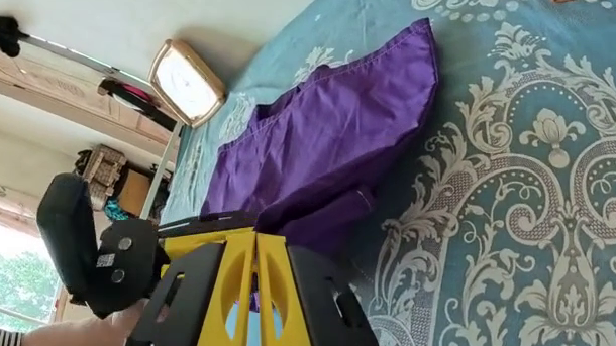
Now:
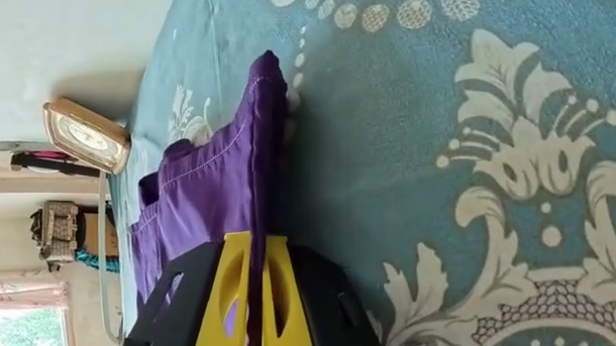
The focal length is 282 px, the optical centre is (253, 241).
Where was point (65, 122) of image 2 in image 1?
[174, 63]
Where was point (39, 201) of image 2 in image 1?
[93, 142]
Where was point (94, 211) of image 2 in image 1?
[140, 169]
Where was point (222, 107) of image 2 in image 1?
[366, 50]
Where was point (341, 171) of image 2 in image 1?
[447, 64]
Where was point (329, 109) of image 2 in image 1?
[443, 46]
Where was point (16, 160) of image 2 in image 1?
[104, 85]
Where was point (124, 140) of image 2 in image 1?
[222, 95]
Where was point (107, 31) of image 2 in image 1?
[254, 1]
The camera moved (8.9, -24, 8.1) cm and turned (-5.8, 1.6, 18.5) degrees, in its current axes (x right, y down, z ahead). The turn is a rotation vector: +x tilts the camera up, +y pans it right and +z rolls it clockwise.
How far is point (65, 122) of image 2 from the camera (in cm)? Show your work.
Same point in image 1: (174, 63)
Lens distortion: too large to triangulate
Depth by eye ≈ 77.3 cm
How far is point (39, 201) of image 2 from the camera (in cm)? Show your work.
Same point in image 1: (93, 142)
Lens distortion: too large to triangulate
Depth by eye ≈ 191.7 cm
